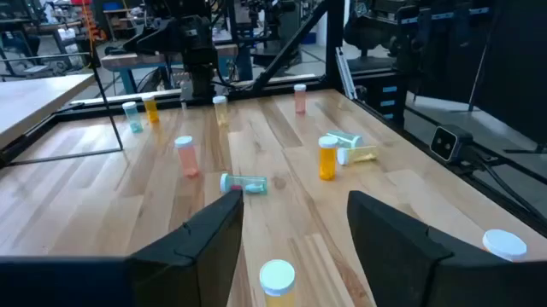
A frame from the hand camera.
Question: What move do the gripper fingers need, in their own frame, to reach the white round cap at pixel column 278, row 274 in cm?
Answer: left 1, down 10 and forward 7

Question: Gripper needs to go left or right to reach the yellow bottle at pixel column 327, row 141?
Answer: right

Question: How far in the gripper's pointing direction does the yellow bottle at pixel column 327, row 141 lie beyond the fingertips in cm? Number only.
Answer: 27

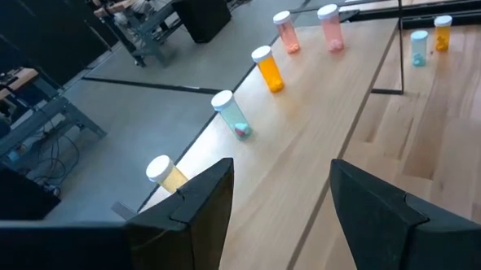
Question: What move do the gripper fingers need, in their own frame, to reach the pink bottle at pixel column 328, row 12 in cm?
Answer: right 8, up 8 and forward 28

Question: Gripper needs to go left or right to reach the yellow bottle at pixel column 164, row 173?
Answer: left

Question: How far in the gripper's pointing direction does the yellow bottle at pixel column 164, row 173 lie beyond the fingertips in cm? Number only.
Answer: 12

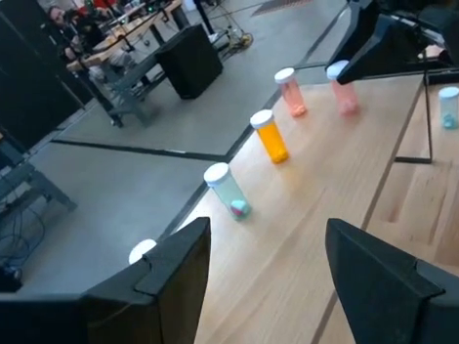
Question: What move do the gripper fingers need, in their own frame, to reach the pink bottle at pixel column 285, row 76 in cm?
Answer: right 4, up 4 and forward 32

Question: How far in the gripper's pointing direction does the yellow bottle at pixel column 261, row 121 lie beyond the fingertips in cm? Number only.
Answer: 25

